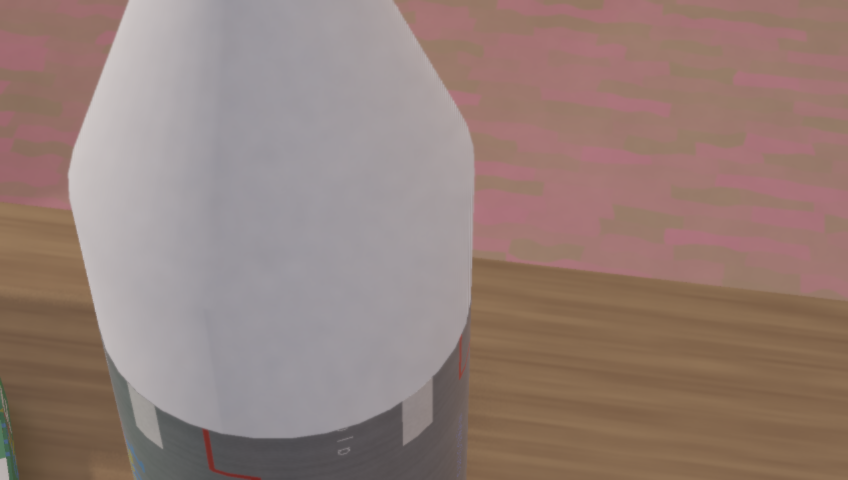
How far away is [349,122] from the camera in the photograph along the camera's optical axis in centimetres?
26.9

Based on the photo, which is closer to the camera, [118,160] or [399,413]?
[118,160]

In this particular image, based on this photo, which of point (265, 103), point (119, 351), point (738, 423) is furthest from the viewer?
point (738, 423)

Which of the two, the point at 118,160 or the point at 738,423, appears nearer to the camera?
the point at 118,160

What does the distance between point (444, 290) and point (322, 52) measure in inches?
2.30

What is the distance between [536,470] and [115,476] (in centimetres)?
12.5

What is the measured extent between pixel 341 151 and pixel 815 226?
58.46 inches

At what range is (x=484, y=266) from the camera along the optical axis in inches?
21.12

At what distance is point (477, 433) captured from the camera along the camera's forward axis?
489 mm

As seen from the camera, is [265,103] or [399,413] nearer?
[265,103]

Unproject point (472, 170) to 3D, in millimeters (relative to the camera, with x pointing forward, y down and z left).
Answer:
(300, -13, -9)

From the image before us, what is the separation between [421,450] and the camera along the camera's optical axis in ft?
1.070

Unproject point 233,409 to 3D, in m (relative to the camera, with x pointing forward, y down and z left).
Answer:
(0.298, 0.031, 0.035)

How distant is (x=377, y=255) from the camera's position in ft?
0.915

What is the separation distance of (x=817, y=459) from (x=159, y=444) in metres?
0.237

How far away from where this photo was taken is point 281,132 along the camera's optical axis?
0.264 m

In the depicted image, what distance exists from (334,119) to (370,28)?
0.017 m

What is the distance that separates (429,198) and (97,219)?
2.32 inches

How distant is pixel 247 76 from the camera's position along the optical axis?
26.0 centimetres

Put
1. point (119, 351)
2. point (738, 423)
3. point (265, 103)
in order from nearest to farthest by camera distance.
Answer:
point (265, 103)
point (119, 351)
point (738, 423)

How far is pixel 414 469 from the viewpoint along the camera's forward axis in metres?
0.328

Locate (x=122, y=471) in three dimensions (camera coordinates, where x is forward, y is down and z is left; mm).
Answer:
(480, 69, 90)

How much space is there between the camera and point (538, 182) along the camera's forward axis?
173.9cm
